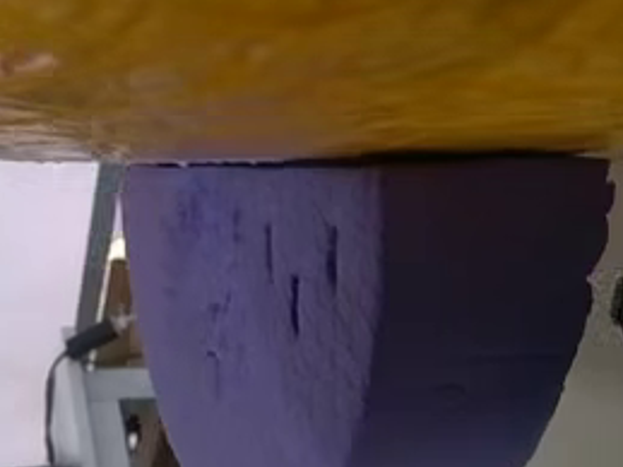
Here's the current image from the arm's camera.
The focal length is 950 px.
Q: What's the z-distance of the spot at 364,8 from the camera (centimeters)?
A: ~5.5 cm
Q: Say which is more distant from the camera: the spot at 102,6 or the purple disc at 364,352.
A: the purple disc at 364,352
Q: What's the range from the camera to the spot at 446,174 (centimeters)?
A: ~8.3 cm
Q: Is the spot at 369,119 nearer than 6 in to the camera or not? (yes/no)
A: yes
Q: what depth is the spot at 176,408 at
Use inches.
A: ~6.0 in
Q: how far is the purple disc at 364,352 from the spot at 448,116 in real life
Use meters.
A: ~0.026 m
